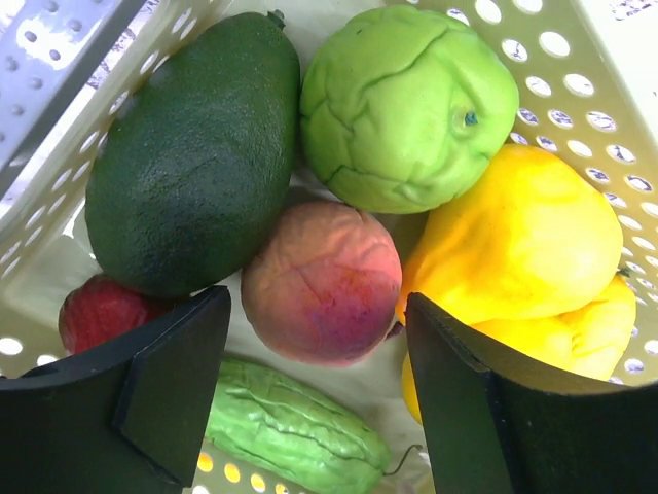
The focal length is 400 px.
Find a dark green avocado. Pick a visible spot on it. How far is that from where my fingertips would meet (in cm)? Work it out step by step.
Where the fingertips would meet: pixel (314, 302), depth: about 14.9 cm
Dark green avocado: pixel (194, 153), depth: about 11.2 cm
Forward = object depth - fingertip depth = 11.2 - 14.9 = -3.7 cm
Right of the fingertips: about -3.2 cm
Down from the fingertips: about -4.6 cm
Total distance = sqrt(forward^2 + right^2 + down^2) = sqrt((-3.7)^2 + (-3.2)^2 + (-4.6)^2) = 6.7 cm
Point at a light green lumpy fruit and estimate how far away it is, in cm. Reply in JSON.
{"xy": [407, 104], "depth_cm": 10.7}
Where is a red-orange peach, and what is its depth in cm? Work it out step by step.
Pixel: (322, 280)
Edges: (314, 363), (328, 200)
Size in pixels = sqrt((328 - 314)^2 + (363 - 200)^2) = 164 px
Physical size: about 5.8 cm
Distance from the camera = focal length * physical size / size in pixels = 400 * 5.8 / 164 = 14.1 cm
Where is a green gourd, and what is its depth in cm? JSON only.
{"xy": [287, 432], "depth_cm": 17.6}
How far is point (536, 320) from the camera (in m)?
0.17
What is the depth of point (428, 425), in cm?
11.2
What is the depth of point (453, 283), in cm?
15.3
